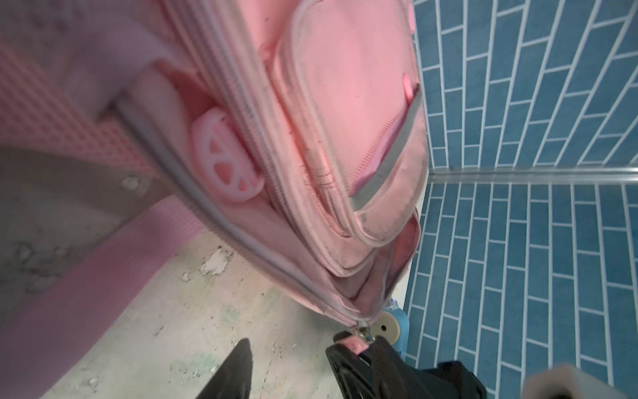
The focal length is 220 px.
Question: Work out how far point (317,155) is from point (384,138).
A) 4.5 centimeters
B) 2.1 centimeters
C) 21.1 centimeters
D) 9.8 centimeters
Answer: D) 9.8 centimeters

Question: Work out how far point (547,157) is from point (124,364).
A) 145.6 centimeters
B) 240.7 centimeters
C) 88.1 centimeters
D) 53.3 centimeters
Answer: C) 88.1 centimeters

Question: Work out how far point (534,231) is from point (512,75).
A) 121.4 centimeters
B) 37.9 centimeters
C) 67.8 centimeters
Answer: B) 37.9 centimeters

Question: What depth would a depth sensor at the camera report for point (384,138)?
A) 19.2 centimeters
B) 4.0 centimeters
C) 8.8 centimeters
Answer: A) 19.2 centimeters

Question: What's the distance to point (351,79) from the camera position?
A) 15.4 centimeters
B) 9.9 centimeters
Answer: A) 15.4 centimeters

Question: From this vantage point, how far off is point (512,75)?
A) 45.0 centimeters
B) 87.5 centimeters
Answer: A) 45.0 centimeters

